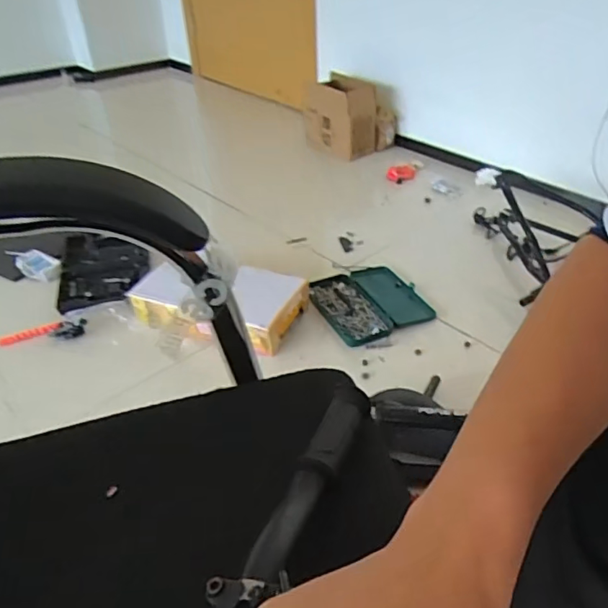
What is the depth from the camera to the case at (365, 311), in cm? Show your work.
Opposite edges: (309, 284), (435, 316)
Real span parallel to the image plane ≈ 32.3 cm
Span in pixels = sqrt((435 - 309)^2 + (316 - 284)^2) = 130 px
Focal length ≈ 540 px
Depth = focal length * real span / span in pixels = 540 * 32.3 / 130 = 134.2 cm
